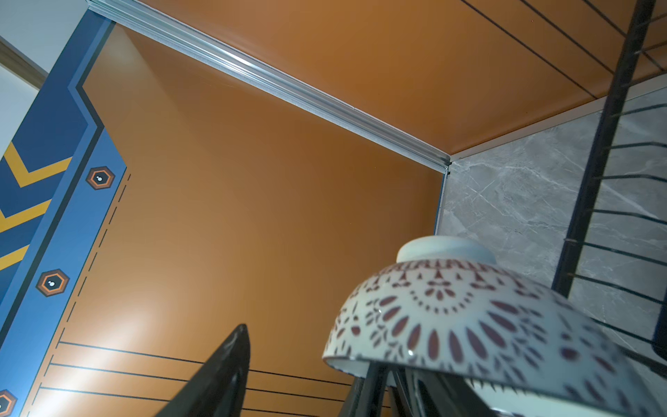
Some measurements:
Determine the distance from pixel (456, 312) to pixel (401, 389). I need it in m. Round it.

0.09 m

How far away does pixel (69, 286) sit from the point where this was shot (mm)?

443 mm

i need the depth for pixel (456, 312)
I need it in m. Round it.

0.07 m

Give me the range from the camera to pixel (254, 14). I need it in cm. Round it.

45 cm

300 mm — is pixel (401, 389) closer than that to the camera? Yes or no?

yes

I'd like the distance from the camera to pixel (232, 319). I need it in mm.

522 mm

